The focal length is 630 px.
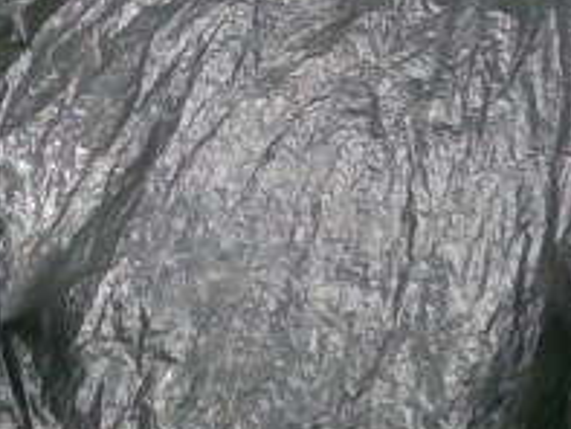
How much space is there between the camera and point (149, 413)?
3.57 inches

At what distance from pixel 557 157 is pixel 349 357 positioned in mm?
62

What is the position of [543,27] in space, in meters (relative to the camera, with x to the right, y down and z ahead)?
(0.061, -0.045, 0.152)

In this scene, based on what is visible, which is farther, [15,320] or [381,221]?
[381,221]

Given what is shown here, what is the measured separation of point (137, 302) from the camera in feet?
0.39

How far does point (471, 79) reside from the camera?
14.5 cm

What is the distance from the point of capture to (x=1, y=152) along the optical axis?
0.12 metres

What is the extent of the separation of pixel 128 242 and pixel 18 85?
0.04m

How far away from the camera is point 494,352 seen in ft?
0.39

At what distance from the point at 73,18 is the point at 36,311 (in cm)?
7.7

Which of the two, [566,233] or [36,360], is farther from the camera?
[566,233]

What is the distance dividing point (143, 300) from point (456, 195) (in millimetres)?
66

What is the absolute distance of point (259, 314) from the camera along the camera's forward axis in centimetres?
12.0

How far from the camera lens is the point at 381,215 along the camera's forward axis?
12.9cm

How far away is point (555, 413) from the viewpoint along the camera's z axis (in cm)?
9.5

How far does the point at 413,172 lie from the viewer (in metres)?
0.13

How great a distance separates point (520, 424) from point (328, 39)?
0.300 feet

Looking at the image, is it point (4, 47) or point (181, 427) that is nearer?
point (181, 427)

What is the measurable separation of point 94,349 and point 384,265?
0.189 feet

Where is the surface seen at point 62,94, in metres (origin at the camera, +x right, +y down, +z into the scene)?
(-0.049, -0.026, 0.132)

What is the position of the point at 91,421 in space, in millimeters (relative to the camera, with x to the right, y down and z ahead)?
(-28, 29, 89)
